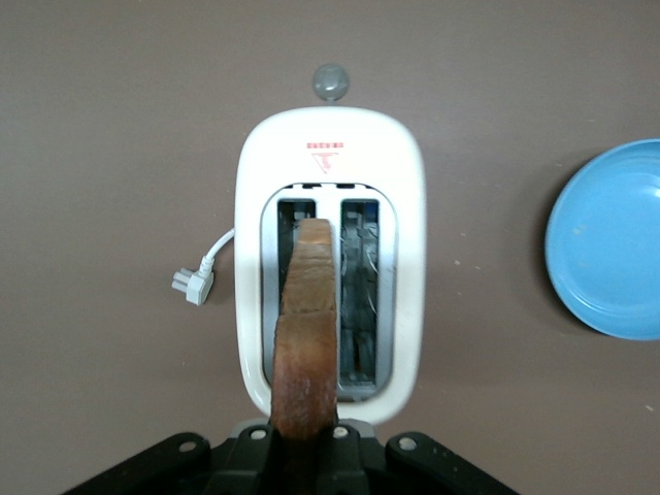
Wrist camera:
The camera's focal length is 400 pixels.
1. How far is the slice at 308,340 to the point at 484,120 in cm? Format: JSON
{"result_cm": 35.6}
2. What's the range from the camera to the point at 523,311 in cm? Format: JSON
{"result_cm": 42.5}
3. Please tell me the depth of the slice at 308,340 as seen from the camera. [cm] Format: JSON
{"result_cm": 12.9}
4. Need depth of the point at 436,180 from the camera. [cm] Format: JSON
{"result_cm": 41.2}
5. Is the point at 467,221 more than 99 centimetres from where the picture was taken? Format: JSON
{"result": false}
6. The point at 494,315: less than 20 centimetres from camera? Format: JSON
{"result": false}
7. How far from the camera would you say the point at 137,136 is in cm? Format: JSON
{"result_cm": 41.5}
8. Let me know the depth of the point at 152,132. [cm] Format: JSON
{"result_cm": 41.3}
